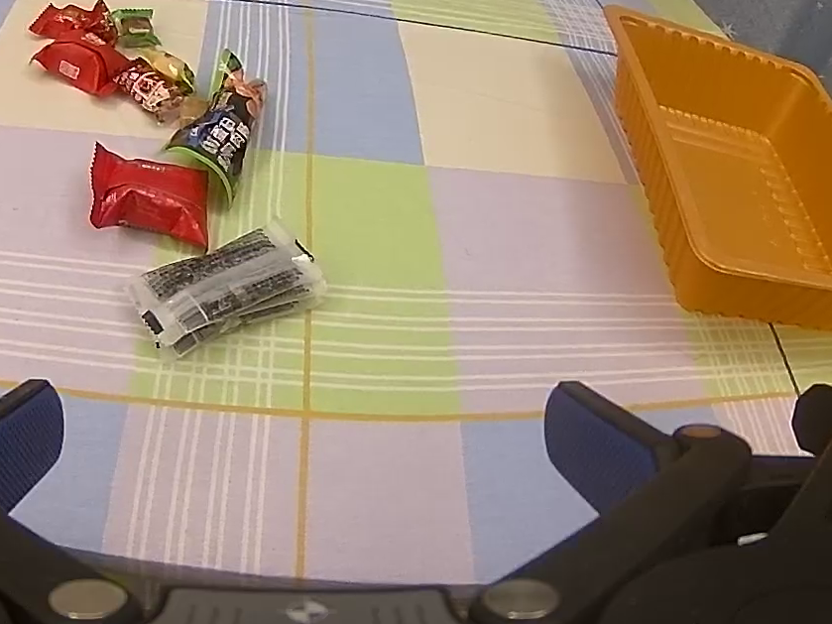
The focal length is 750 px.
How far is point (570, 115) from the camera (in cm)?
52.6
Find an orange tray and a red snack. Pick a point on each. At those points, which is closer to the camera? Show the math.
Orange tray: pixel (778, 221), depth ≈ 47.8 cm
Red snack: pixel (139, 194), depth ≈ 36.3 cm
Compare the depths: 36.3 < 47.8
Answer: red snack
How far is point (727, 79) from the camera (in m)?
0.537
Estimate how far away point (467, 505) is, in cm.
29.8
